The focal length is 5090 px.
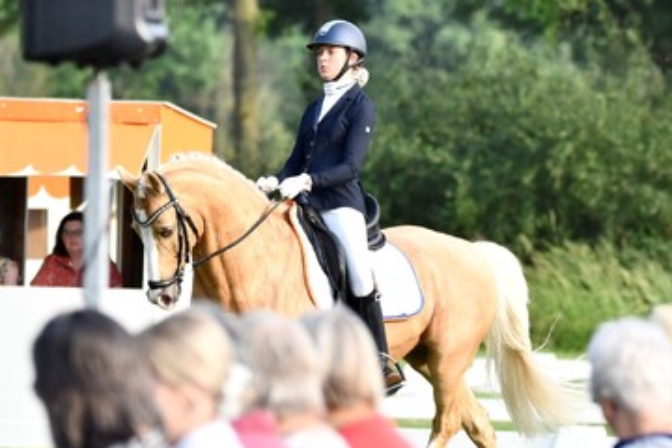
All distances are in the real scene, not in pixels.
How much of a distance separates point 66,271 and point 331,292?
7599 mm

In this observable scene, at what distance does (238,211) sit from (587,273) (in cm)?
4249

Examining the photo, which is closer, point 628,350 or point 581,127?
point 628,350

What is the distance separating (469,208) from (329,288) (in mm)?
48464

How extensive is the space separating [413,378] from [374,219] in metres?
11.6

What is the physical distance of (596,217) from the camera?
7510cm

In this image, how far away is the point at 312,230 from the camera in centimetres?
2903

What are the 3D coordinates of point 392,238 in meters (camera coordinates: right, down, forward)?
(0.35, 0.09, 31.44)

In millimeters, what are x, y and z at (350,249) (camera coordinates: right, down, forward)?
(80, 144, 29048)

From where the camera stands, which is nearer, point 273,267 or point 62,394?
point 62,394

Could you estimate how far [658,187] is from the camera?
246ft

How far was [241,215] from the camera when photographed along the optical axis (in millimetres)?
28232

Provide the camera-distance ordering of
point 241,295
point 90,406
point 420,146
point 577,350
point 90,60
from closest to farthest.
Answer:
point 90,406 < point 90,60 < point 241,295 < point 577,350 < point 420,146

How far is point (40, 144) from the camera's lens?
38.2 m

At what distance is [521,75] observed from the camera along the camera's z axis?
78.7 meters

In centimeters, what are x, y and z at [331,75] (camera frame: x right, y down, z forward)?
(-3, -83, 2856)

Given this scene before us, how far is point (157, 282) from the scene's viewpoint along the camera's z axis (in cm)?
2832

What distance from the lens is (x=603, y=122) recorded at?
246ft

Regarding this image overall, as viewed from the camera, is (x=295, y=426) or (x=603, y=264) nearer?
(x=295, y=426)

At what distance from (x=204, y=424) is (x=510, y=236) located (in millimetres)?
65052

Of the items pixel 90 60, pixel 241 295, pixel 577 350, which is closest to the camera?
pixel 90 60

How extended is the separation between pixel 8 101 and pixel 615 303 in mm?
30538

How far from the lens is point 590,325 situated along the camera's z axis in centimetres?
6752
